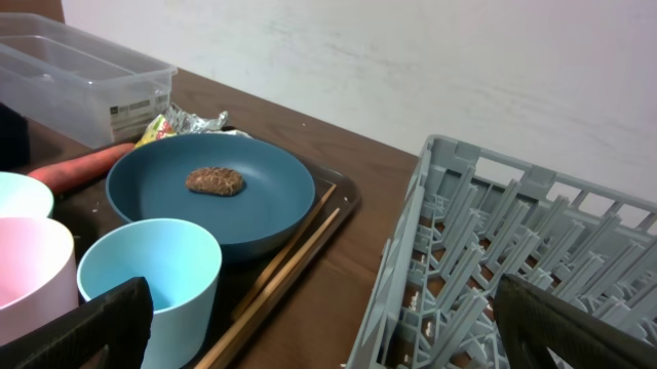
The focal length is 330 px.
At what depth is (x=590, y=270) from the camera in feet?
1.079

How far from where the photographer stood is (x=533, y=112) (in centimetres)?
51.2

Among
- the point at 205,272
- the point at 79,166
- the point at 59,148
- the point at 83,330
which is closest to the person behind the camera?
the point at 83,330

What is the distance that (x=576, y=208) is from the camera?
0.415 meters

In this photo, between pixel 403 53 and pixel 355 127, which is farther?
pixel 355 127

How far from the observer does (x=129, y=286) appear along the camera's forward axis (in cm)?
8.1

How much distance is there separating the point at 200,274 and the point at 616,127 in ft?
1.911

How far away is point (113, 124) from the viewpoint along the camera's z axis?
0.408 m

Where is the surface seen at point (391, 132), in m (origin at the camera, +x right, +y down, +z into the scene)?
(0.123, -0.093, 0.620)

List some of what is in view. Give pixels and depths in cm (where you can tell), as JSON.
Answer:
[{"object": "rack", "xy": [482, 255]}, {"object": "light-blue cup", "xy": [154, 277]}, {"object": "chopsticks", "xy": [282, 272], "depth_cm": 31.2}]

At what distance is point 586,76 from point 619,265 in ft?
0.893

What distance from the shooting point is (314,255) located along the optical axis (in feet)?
1.124

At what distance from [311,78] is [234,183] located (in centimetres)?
33.5

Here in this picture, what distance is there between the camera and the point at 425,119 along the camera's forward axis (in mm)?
584

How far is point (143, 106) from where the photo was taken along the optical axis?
0.435 meters

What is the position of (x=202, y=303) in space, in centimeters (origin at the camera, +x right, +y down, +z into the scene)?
(-7.2, 7.1, 19.5)

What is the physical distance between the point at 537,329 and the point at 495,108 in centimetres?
53.1

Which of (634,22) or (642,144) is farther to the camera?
(642,144)
